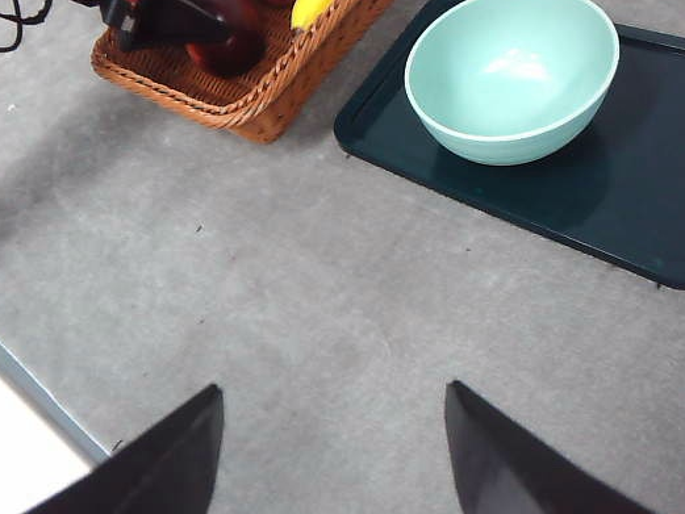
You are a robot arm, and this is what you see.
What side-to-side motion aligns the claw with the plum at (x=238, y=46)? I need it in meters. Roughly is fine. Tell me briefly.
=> Looks like 0.07 meters to the left.
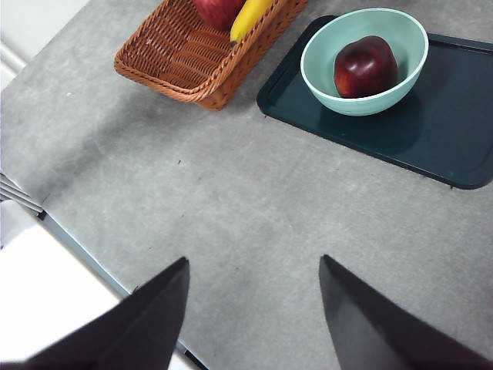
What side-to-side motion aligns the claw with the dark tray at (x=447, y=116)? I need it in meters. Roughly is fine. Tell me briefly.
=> Looks like 0.19 meters to the right.
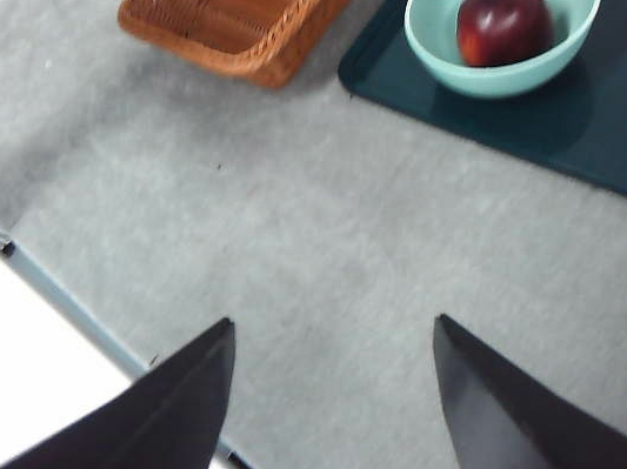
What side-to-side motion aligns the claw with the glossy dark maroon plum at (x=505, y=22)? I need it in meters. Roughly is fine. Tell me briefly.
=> Looks like 0.11 meters to the right.
